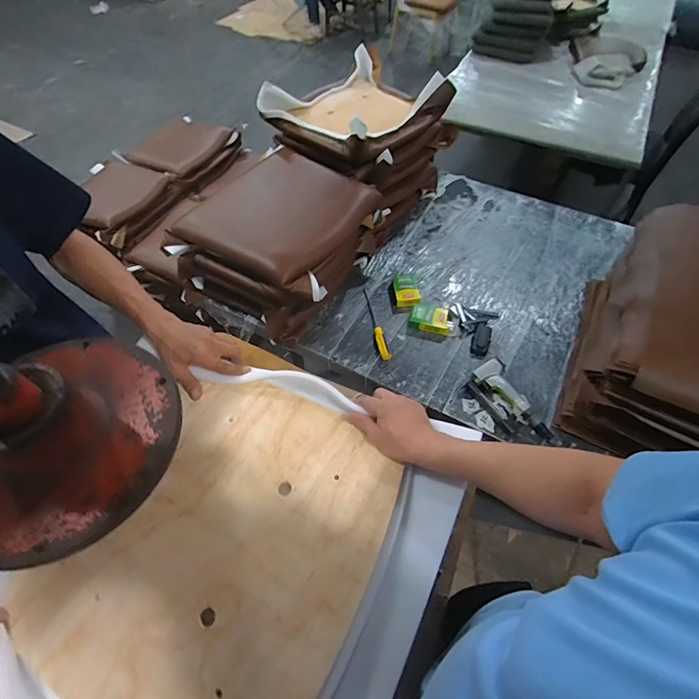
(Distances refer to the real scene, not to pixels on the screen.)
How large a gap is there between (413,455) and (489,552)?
3.083 feet

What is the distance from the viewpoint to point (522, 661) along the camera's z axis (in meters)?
0.259

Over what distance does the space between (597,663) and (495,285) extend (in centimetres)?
119.4

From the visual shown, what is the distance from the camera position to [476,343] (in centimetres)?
116.5

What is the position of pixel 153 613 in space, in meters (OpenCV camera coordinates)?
(-0.237, 0.320, 0.470)

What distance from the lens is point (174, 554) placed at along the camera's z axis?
1.635ft

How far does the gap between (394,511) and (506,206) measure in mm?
1354

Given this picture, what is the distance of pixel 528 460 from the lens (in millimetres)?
473

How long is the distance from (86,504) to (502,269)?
1.347m

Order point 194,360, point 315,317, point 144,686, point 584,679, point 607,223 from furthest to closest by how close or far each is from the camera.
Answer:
1. point 607,223
2. point 315,317
3. point 194,360
4. point 144,686
5. point 584,679

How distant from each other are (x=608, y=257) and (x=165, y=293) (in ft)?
5.999

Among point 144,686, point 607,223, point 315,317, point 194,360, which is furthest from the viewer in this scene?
point 607,223

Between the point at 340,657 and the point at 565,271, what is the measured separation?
1.295 metres

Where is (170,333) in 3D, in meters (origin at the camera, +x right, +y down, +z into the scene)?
(-0.287, -0.025, 0.623)

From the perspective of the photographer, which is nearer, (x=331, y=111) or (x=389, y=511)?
(x=389, y=511)

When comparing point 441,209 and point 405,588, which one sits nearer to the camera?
point 405,588

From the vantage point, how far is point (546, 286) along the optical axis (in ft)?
4.217

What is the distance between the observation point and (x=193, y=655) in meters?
0.446

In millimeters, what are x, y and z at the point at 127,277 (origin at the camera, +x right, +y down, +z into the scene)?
(-369, -120, 645)

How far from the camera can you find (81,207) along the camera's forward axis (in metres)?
0.631

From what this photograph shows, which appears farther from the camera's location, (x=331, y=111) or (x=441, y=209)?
(x=441, y=209)

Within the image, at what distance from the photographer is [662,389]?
73.4 cm

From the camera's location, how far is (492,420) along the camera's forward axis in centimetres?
103.2
